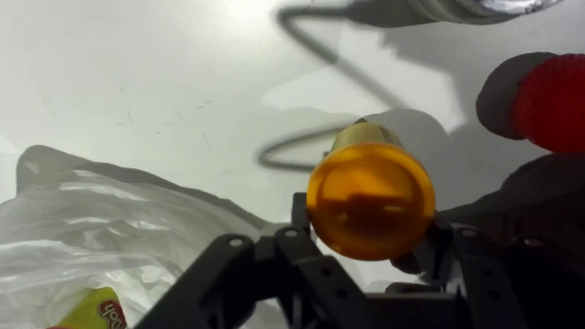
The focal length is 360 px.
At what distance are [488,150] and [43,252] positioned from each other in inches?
9.36

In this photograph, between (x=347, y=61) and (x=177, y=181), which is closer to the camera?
(x=347, y=61)

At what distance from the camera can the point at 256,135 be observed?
8.71 inches

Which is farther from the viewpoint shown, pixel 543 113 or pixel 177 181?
pixel 177 181

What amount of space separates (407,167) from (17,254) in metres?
0.180

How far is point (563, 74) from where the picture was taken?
0.507 feet

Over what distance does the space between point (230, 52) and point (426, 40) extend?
0.106m

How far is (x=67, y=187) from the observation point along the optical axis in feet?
0.729

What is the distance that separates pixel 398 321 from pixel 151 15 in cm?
19.6

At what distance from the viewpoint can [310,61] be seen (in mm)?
198

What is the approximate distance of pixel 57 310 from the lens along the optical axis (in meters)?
0.252

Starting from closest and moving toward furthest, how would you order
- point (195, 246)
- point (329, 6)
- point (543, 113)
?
point (543, 113) < point (329, 6) < point (195, 246)

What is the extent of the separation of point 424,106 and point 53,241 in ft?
0.668

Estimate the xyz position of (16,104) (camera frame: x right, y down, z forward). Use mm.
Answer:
(-183, -40, 237)

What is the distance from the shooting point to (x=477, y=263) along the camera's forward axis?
0.328 ft

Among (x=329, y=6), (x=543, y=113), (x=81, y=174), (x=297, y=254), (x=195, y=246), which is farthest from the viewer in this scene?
(x=81, y=174)

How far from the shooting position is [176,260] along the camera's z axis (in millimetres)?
193

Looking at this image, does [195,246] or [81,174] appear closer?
[195,246]

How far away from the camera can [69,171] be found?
0.781ft

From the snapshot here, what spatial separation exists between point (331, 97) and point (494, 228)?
0.115 meters

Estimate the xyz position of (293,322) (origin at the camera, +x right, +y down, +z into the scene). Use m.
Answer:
(0.000, 0.048, 0.108)

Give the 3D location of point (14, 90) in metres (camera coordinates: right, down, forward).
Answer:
(-0.180, -0.048, 0.233)

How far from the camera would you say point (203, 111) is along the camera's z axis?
220 mm
